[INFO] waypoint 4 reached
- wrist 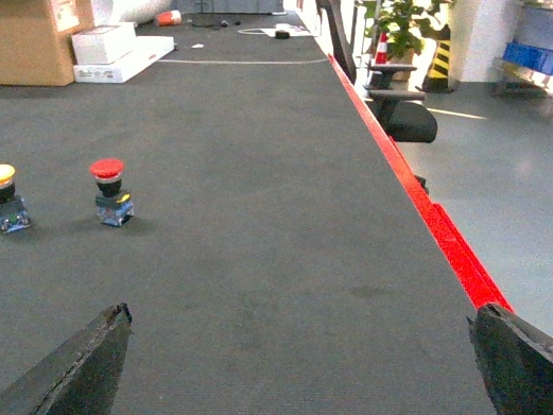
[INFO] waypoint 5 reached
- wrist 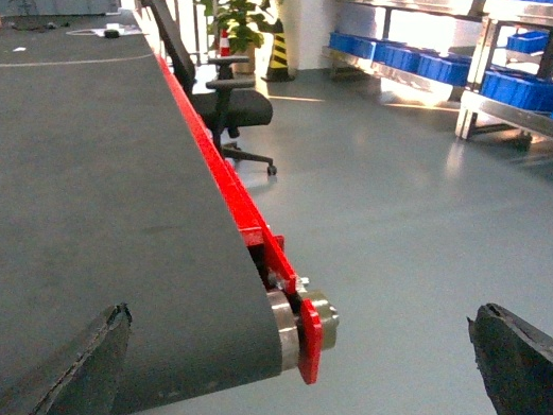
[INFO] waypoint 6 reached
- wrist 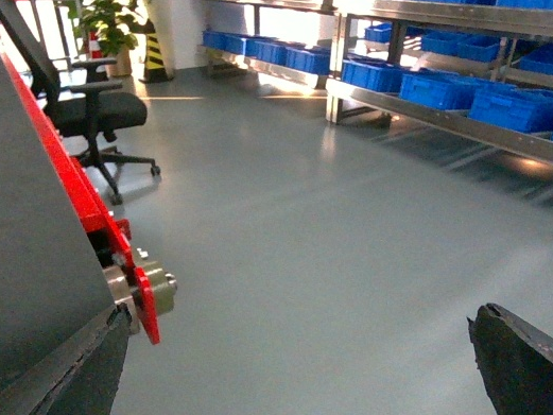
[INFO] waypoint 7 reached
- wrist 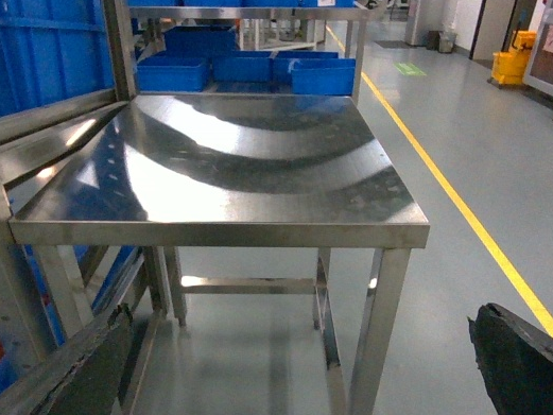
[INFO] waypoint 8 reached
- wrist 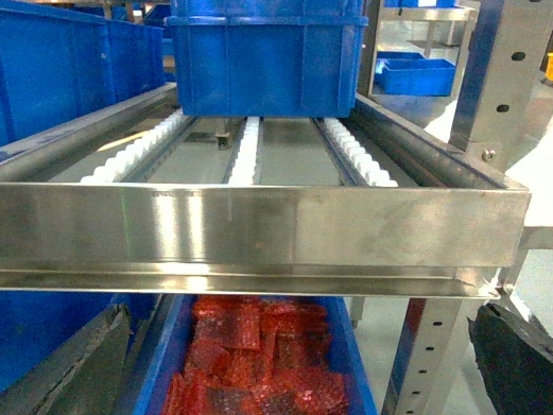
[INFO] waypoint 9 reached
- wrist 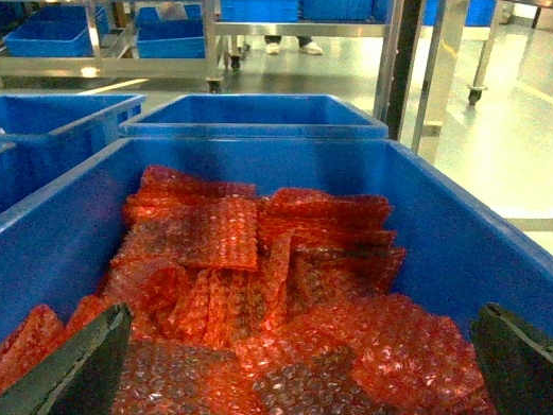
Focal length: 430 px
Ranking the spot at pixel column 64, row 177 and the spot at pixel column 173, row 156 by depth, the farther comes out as the spot at pixel column 173, row 156.
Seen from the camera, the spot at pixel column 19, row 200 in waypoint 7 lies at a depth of 589 mm.
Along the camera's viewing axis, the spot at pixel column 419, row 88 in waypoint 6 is 2582 mm out.
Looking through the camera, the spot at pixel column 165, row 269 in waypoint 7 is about 1381 mm away.
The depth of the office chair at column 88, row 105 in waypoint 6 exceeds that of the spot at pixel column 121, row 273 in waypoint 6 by 1527 mm.
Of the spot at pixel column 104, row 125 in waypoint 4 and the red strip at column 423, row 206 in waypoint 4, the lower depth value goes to the red strip at column 423, row 206 in waypoint 4.
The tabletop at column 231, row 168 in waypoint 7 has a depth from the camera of 703 mm.
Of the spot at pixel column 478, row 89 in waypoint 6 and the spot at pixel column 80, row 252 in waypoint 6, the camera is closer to the spot at pixel column 80, row 252 in waypoint 6.
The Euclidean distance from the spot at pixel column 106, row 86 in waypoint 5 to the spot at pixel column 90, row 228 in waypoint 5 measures 759 mm.
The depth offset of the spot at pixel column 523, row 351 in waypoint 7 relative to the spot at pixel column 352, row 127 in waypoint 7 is -809 mm.
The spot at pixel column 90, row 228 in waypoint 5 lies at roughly 536 mm from the camera.
